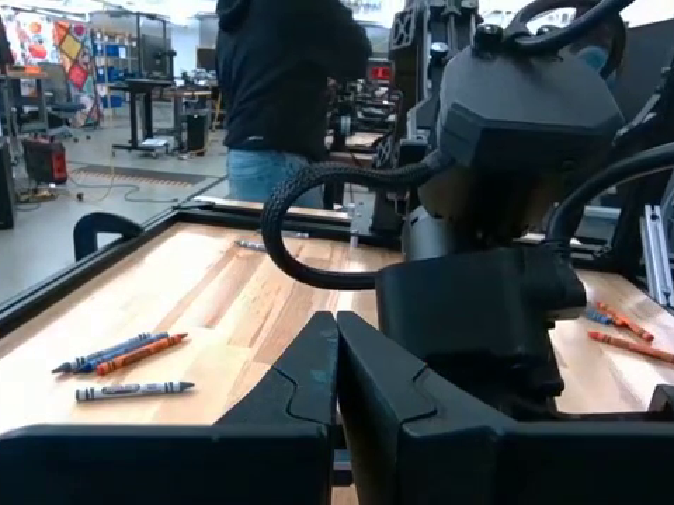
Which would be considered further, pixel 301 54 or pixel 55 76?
pixel 55 76

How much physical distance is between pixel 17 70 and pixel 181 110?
5.586 feet

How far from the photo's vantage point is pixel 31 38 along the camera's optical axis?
13.782 ft

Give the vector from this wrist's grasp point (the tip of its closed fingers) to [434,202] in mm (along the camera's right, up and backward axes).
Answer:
(44, 43, -103)

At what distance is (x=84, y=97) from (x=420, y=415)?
18.273 ft

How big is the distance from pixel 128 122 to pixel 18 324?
5757mm

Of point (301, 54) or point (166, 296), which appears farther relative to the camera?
point (301, 54)

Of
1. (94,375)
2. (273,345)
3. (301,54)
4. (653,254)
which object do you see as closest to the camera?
(94,375)

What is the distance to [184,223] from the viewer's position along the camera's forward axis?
787 mm

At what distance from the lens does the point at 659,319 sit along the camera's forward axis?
60.6 centimetres

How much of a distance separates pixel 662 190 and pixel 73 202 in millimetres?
4336

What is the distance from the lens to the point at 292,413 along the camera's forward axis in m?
0.06

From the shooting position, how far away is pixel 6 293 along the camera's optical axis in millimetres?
2249

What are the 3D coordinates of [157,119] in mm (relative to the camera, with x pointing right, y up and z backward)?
(-2252, 1668, -5534)

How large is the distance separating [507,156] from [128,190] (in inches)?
186.83

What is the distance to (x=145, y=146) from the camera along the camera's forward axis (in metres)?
5.27

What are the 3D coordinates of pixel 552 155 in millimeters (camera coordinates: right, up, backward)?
(81, 37, -180)

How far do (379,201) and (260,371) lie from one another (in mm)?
436

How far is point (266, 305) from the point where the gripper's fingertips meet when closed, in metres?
0.43

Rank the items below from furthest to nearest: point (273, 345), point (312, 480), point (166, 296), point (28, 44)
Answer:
point (28, 44) → point (166, 296) → point (273, 345) → point (312, 480)

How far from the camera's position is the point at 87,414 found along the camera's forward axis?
0.33 m

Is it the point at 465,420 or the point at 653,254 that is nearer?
the point at 465,420

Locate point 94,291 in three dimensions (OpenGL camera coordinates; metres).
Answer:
(-0.286, -0.046, -0.512)

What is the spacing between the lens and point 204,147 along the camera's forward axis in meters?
5.57

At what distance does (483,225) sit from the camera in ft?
0.68

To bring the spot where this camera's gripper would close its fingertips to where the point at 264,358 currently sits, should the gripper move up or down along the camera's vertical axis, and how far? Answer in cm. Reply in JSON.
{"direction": "down", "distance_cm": 8.0}

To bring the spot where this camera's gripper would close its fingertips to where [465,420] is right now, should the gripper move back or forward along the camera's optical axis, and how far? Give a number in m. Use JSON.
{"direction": "back", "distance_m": 0.049}
